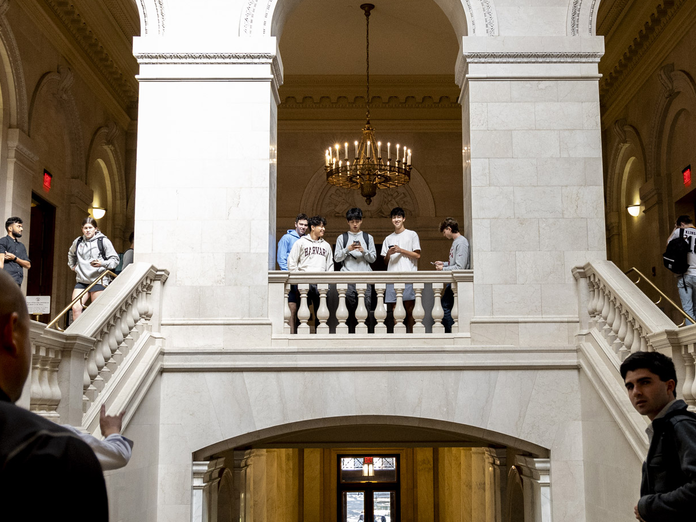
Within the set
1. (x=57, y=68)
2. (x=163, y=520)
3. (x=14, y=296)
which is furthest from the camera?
(x=57, y=68)

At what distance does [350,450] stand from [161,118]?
48.6ft

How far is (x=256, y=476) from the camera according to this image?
1817cm

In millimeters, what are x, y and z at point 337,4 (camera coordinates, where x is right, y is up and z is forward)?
(-179, 4583, 16514)

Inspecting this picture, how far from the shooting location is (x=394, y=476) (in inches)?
953

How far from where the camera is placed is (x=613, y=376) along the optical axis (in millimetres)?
8474

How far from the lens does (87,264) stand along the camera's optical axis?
1044 cm

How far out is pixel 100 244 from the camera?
1056cm

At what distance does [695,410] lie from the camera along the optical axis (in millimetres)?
6921

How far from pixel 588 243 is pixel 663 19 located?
24.8 feet

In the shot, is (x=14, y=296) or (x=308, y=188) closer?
(x=14, y=296)

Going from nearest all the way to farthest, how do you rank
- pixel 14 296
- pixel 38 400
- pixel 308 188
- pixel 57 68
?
pixel 14 296
pixel 38 400
pixel 57 68
pixel 308 188

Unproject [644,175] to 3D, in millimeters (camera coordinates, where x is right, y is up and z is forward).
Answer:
(5848, 1694, 18045)

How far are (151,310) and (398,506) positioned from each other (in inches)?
617

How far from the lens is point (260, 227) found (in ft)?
34.1

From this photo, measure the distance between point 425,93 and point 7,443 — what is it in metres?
19.1

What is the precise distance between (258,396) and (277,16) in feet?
15.2

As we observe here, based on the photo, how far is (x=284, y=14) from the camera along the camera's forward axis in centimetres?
1157

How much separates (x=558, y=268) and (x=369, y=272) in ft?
6.90

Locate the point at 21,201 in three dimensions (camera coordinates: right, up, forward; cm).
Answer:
(-534, 98, 1526)

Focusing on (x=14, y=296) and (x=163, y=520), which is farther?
(x=163, y=520)

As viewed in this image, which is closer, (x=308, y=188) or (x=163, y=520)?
(x=163, y=520)

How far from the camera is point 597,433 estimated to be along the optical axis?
9025 mm
